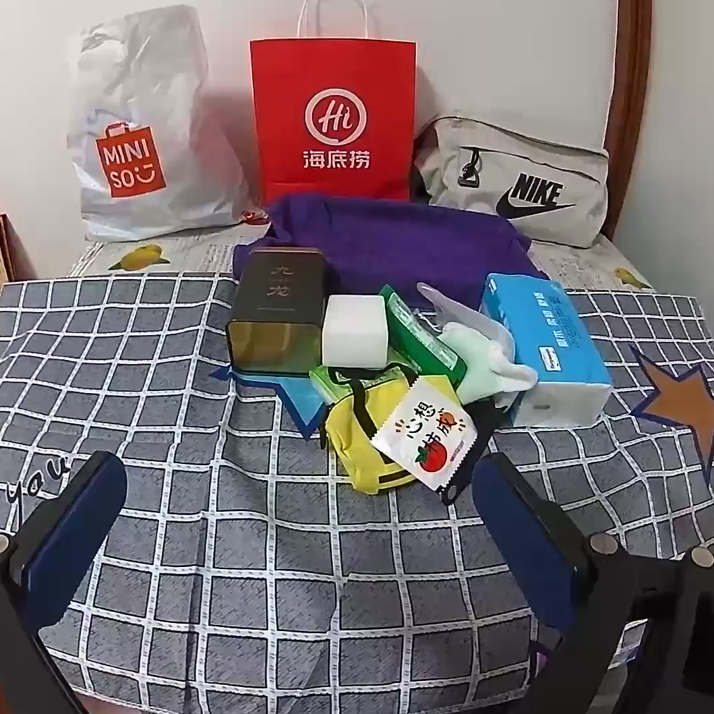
Input: If something is placed just left of the blue tissue pack in the picture, is it on the side of the blue tissue pack that faces the white sponge block located at column 354, row 326?
Output: yes
Input: If a detector's box for the blue tissue pack landed squarely on the white sponge block located at column 354, row 326, is the box displaced to the right or left of where it belongs?
Output: left
